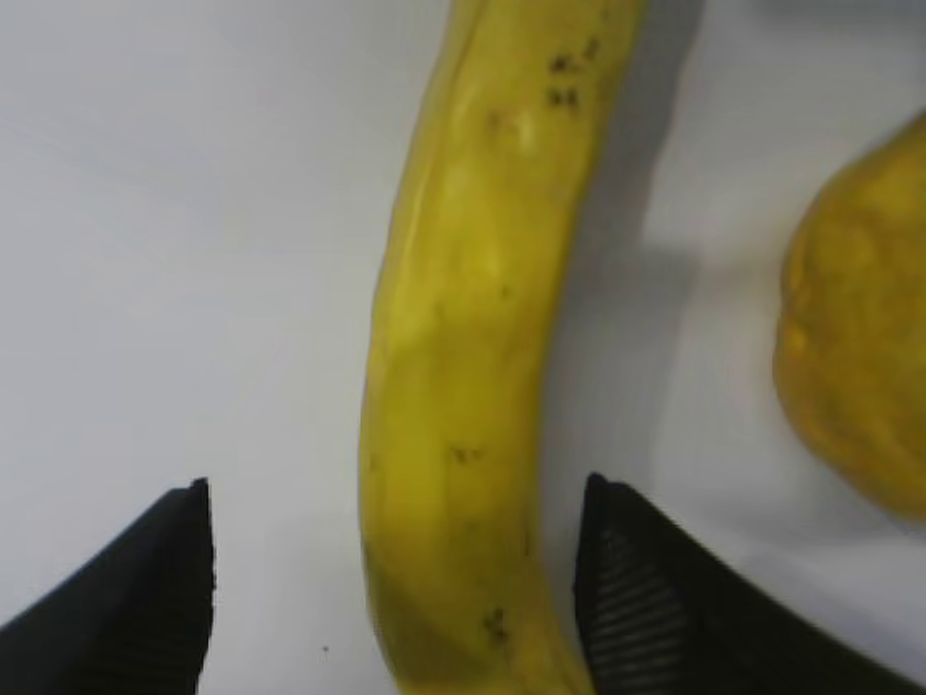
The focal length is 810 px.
| gap fingertips the banana at (498, 694) (millimetres) | 42 |
